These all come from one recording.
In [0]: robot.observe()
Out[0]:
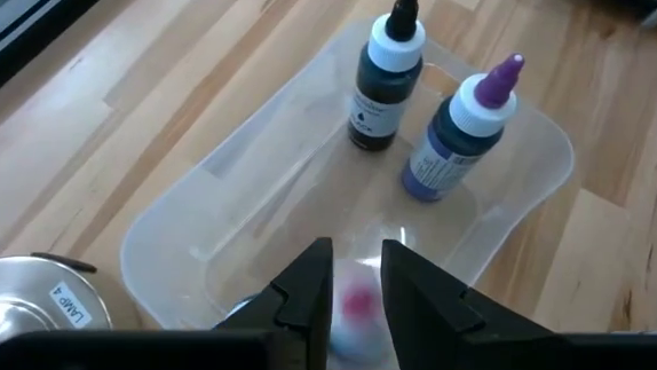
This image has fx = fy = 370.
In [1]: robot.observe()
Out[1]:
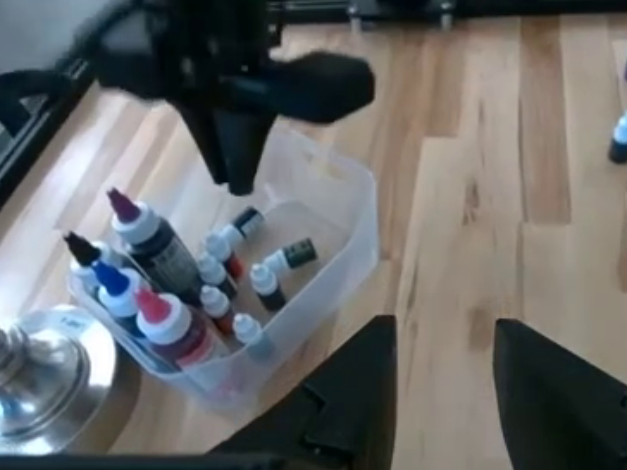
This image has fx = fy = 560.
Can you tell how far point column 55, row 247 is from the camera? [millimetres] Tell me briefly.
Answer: It's roughly 559 millimeters from the lens.
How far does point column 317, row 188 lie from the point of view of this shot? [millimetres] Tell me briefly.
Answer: Point column 317, row 188 sits about 519 millimeters away.
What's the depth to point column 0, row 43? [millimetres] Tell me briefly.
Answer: 2849 millimeters.
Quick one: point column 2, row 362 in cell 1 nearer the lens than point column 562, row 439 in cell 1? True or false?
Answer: false
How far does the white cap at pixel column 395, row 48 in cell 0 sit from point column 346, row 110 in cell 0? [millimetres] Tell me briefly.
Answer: About 108 millimeters, straight-line.
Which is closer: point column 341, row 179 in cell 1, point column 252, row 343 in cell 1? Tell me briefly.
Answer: Point column 252, row 343 in cell 1 is closer to the camera.
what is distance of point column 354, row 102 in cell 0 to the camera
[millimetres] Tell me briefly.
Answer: 243 millimeters, roughly.
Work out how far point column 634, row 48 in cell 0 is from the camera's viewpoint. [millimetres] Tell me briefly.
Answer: Close to 333 millimeters.
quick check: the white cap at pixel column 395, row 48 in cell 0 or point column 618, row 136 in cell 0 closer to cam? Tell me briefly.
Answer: It looks like the white cap at pixel column 395, row 48 in cell 0 is nearer.
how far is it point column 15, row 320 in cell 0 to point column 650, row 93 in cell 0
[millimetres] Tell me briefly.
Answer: Roughly 475 millimeters in a straight line.
